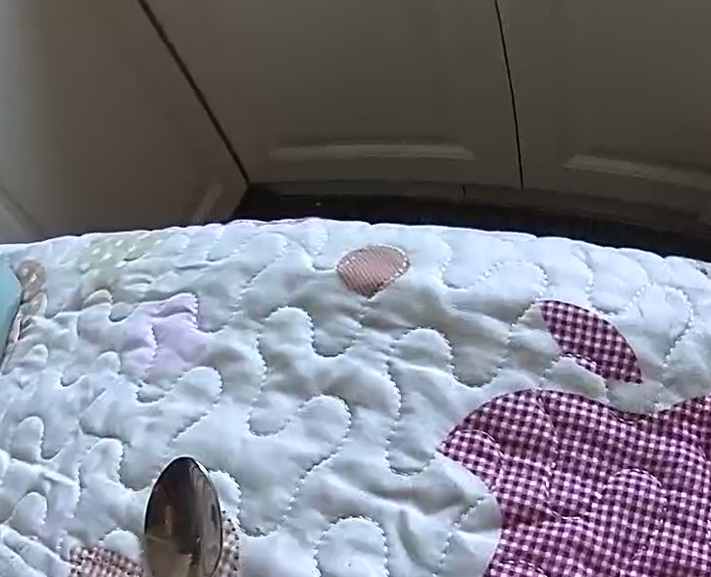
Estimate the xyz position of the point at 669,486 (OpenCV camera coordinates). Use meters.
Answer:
(0.090, 0.049, 0.144)

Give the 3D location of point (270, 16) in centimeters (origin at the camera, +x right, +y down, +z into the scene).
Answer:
(-9.8, -37.3, 74.1)

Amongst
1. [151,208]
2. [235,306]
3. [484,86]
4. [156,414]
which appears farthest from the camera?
[151,208]

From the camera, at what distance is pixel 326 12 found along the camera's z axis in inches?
28.16

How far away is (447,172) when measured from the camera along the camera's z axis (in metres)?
0.894

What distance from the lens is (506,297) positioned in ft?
0.619

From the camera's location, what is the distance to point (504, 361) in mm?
178

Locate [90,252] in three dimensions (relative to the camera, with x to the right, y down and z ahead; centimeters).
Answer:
(-12.9, -2.3, 27.6)

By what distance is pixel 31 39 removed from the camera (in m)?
0.583

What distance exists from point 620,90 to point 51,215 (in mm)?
697

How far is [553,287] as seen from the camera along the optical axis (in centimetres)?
18.8

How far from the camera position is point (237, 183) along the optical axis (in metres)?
1.004

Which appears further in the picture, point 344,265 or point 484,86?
point 484,86

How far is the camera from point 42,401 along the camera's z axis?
22.2 centimetres

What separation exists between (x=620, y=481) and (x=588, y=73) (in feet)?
2.141

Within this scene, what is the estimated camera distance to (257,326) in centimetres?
21.2

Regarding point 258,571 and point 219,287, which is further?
point 219,287

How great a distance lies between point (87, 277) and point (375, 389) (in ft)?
0.514

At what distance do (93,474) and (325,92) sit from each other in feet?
2.415

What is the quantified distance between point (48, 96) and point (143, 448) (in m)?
0.587

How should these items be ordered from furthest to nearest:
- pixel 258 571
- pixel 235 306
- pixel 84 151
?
pixel 84 151
pixel 235 306
pixel 258 571

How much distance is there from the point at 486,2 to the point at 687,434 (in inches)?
24.60
